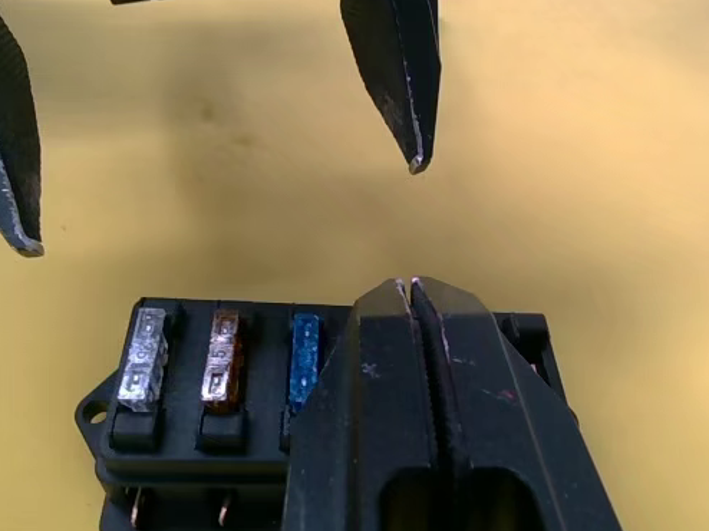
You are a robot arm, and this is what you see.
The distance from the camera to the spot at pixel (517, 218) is 180 mm.
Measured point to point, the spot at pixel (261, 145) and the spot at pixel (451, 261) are 73 mm apart.
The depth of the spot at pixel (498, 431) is 61 mm.
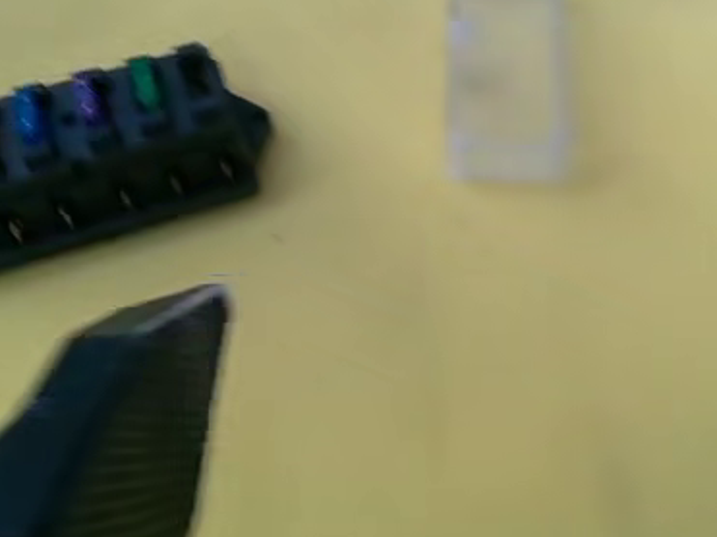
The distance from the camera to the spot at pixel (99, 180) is 196 mm.
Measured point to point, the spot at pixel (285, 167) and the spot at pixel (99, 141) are 50 mm apart.
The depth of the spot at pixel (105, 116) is 194 mm.
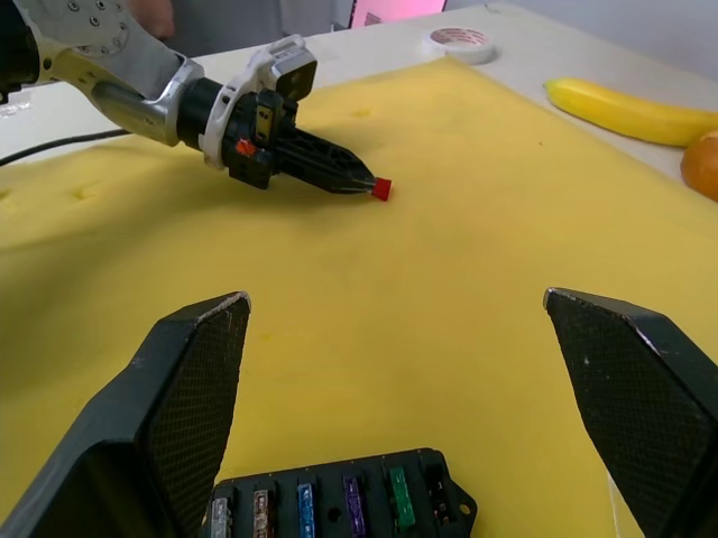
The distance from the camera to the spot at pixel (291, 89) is 343 mm.
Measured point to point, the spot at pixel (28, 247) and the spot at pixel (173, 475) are 319 mm apart.
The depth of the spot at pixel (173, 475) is 63 mm.
